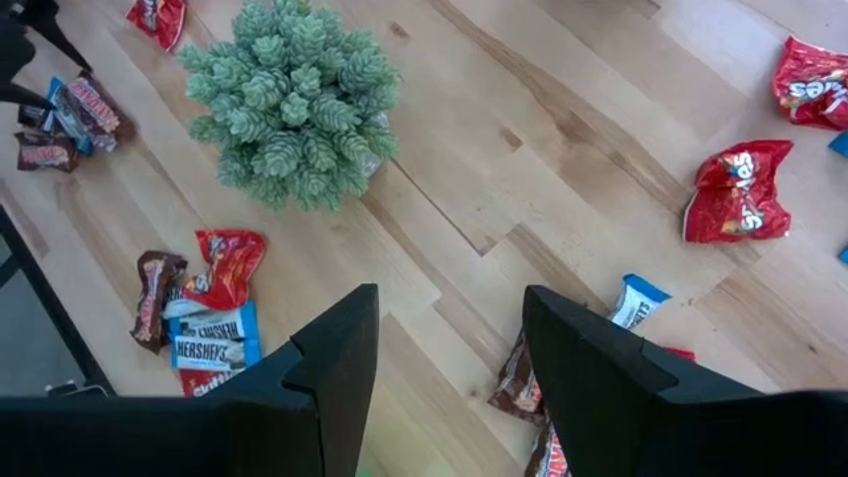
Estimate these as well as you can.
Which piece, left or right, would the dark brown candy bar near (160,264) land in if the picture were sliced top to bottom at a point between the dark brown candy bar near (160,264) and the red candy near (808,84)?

left

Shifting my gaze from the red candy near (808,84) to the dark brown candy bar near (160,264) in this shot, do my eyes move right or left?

left

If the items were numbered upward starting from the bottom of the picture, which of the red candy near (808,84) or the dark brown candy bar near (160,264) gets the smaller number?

the dark brown candy bar

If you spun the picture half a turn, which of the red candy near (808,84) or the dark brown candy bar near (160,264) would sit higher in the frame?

the dark brown candy bar

